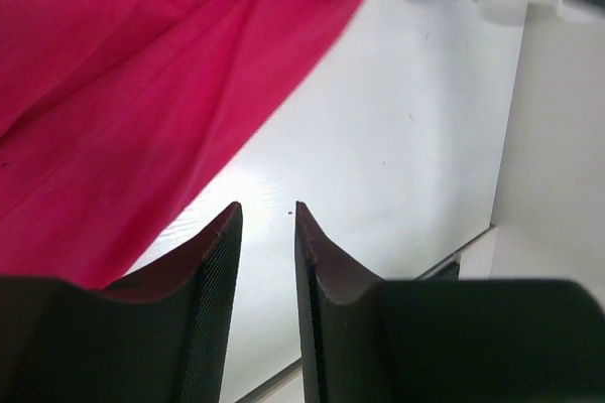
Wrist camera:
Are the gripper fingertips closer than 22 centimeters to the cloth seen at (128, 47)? Yes
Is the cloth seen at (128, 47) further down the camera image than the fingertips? No
